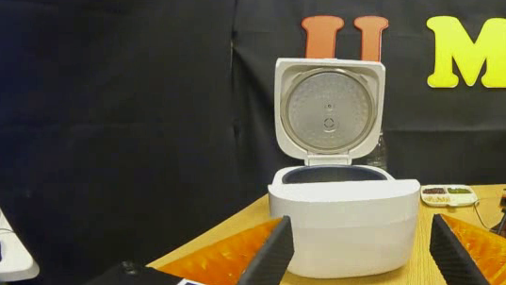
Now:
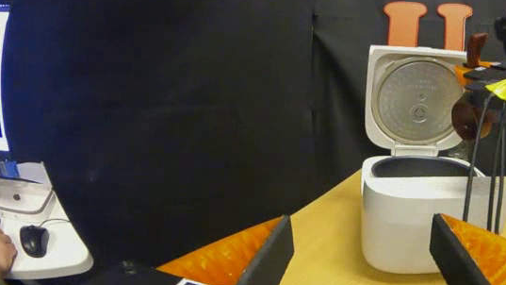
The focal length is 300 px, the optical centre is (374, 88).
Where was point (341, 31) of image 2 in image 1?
[260, 46]
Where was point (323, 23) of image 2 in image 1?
[242, 37]
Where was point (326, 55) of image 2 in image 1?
[245, 70]
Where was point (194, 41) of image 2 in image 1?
[118, 56]
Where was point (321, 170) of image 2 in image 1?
[246, 181]
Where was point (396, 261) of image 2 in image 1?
[315, 266]
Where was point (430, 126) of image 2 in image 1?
[340, 136]
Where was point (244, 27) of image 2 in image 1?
[165, 43]
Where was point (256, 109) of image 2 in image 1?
[178, 125]
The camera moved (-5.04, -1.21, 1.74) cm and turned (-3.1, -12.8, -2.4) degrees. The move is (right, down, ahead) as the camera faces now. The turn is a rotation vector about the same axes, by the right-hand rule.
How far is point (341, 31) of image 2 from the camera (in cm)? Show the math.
Same point in image 1: (260, 46)
Lens distortion: too large to triangulate
Depth by eye ≈ 104.1 cm
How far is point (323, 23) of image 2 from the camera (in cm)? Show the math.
Same point in image 1: (242, 37)
Lens distortion: too large to triangulate
Depth by eye ≈ 104.6 cm
